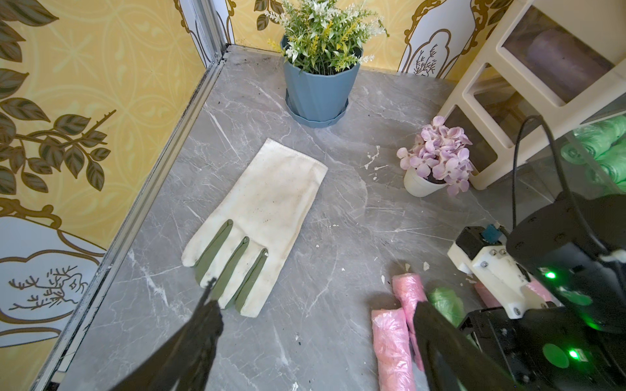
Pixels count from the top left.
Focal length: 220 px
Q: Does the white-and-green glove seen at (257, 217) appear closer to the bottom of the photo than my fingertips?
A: No.
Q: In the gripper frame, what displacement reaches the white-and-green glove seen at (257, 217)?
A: Left by 91 mm, down by 104 mm, forward by 227 mm.
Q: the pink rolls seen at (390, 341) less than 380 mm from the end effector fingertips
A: Yes.
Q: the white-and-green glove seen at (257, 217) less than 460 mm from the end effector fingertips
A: Yes.
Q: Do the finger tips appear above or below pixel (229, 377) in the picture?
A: Above.
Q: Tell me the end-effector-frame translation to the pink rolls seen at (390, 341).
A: Right by 90 mm, down by 183 mm, forward by 95 mm.
